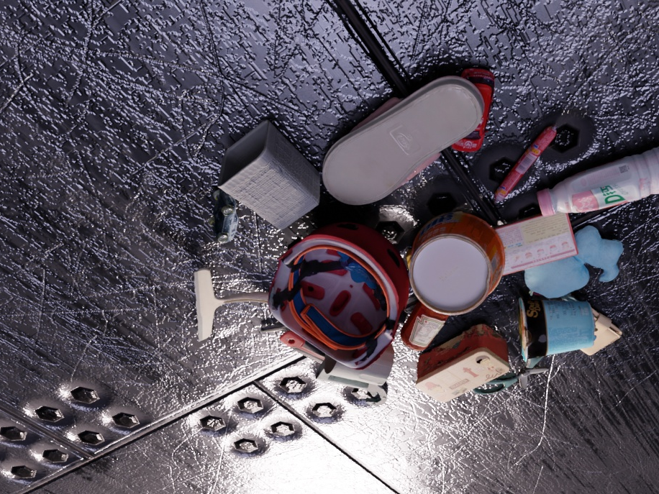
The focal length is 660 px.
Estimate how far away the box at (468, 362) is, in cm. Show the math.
Edges: (415, 386), (506, 340)
Actual size ≈ 18.7 cm
Size in the image = sqrt((506 - 415)^2 + (386 - 340)^2) = 102 px
Depth = focal length * actual size / size in the image = 660 * 18.7 / 102 = 121.0 cm
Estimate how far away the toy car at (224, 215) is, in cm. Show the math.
Edges: (225, 192), (221, 243)
Actual size ≈ 7.7 cm
Size in the image = sqrt((225 - 221)^2 + (243 - 192)^2) = 51 px
Depth = focal length * actual size / size in the image = 660 * 7.7 / 51 = 99.6 cm
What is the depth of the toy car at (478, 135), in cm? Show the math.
Edges: (479, 68), (468, 152)
Actual size ≈ 11.5 cm
Size in the image = sqrt((479 - 468)^2 + (152 - 68)^2) = 85 px
Depth = focal length * actual size / size in the image = 660 * 11.5 / 85 = 89.3 cm
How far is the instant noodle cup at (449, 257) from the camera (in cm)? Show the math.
Edges: (455, 211), (455, 315)
Actual size ≈ 15.6 cm
Size in the image = 315 - 211 = 104 px
Depth = focal length * actual size / size in the image = 660 * 15.6 / 104 = 99.0 cm
